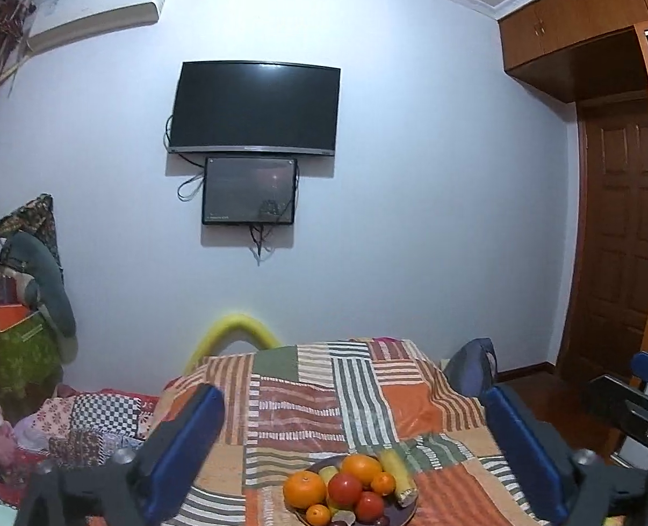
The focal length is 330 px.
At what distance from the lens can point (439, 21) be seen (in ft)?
4.84

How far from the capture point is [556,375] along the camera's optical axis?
1.89m

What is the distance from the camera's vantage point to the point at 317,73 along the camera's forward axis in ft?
4.39

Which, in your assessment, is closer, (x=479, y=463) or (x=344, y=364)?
(x=479, y=463)

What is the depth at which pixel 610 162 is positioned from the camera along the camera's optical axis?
1496 millimetres

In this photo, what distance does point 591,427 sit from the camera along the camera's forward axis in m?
1.25

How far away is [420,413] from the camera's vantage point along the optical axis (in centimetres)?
62.6

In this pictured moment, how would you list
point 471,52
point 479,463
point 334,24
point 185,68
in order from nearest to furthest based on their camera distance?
point 479,463 < point 185,68 < point 334,24 < point 471,52

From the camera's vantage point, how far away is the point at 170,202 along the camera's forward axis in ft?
4.41

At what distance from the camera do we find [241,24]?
4.212 ft

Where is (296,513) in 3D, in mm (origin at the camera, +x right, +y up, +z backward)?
(-49, -358, -375)

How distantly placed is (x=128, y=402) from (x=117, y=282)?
29.14 inches

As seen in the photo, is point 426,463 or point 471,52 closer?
point 426,463

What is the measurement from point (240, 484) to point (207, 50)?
1.66 m

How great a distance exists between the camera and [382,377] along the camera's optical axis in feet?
2.53

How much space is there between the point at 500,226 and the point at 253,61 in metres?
1.58

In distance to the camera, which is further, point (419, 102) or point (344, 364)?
point (419, 102)

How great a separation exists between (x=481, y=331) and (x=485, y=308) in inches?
5.72

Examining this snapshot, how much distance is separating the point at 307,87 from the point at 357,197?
56.9cm

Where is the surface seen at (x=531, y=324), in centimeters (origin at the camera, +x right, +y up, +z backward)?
(140.3, -39.6, -190.3)

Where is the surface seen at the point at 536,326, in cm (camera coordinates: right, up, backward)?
(146.9, -41.3, -192.2)

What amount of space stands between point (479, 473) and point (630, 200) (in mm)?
2038

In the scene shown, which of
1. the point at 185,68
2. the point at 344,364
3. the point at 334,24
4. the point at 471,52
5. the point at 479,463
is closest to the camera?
the point at 479,463
